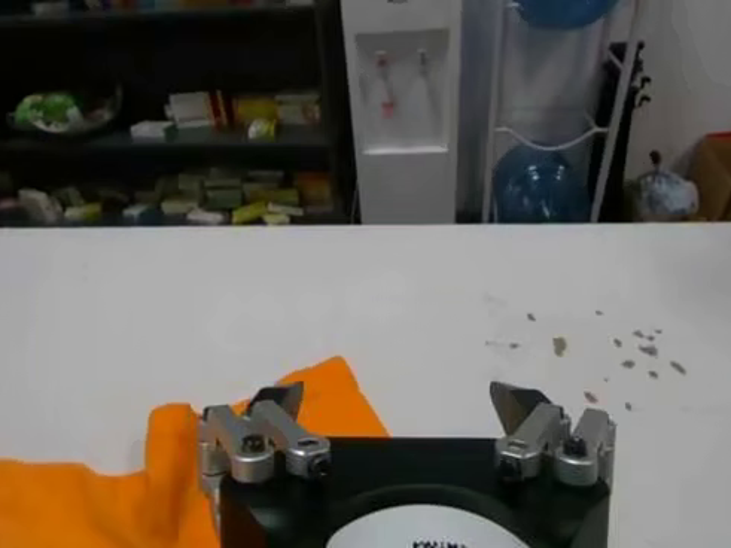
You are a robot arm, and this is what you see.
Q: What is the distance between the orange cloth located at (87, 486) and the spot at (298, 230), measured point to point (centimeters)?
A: My estimate is 26.8cm.
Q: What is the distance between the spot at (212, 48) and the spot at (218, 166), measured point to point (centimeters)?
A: My estimate is 40.4cm.
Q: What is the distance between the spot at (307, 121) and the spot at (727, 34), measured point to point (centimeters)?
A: My estimate is 128.6cm.
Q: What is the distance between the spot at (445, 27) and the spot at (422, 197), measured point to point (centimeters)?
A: My estimate is 46.4cm.
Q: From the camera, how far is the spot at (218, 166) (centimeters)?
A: Looks like 185.1cm.
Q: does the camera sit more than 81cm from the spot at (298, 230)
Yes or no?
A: no
